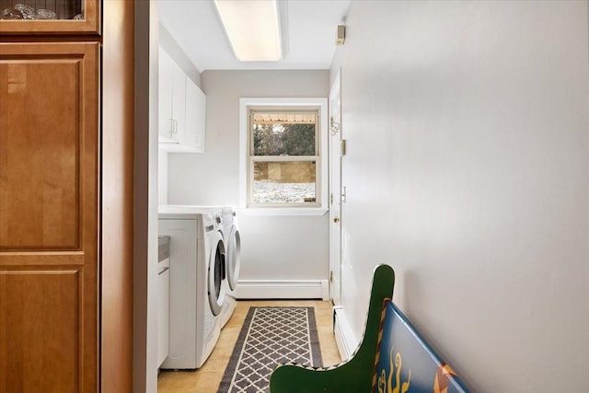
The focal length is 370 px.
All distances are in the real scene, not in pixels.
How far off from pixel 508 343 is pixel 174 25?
2.99 metres

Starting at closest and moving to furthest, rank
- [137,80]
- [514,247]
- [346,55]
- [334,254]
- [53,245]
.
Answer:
[514,247], [53,245], [137,80], [346,55], [334,254]

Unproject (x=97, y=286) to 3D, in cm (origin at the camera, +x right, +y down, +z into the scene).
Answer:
(-68, 31, 127)

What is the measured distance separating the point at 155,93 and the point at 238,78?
241cm

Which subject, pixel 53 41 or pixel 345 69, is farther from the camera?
pixel 345 69

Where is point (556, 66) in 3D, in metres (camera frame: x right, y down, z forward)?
(0.34, -0.17, 0.48)

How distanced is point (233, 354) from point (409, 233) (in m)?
1.94

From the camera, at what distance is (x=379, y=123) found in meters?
1.55

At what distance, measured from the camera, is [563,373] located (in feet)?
1.50

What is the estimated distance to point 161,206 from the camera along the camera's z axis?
324cm

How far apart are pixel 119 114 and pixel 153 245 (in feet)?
1.80

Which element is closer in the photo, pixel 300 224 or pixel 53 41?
pixel 53 41

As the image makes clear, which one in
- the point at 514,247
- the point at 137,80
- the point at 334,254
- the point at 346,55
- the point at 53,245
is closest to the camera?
the point at 514,247

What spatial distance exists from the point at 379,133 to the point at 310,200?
2459 mm

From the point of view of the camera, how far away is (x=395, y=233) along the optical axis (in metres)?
1.29

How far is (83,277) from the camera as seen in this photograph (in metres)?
1.26

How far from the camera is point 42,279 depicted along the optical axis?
49.7 inches

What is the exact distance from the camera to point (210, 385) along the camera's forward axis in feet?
7.20

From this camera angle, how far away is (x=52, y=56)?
127 cm

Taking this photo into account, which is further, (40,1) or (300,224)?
(300,224)

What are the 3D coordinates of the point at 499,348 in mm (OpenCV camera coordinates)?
(337, 250, 609)

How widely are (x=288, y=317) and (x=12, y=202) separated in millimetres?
2495

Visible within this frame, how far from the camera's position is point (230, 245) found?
3152 mm
